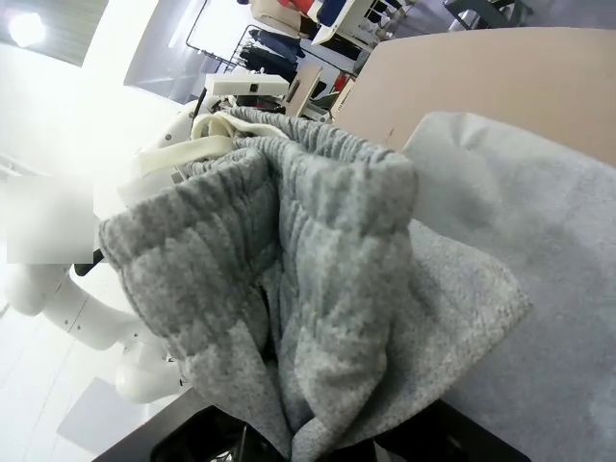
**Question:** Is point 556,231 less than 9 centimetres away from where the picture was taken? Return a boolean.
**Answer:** False

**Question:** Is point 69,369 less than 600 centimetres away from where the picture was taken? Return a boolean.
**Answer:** True

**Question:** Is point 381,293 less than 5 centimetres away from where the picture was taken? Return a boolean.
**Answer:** False

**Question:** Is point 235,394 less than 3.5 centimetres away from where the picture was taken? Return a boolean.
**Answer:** False

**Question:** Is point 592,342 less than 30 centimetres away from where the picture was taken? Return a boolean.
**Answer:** True

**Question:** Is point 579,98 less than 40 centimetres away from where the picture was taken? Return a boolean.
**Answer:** True

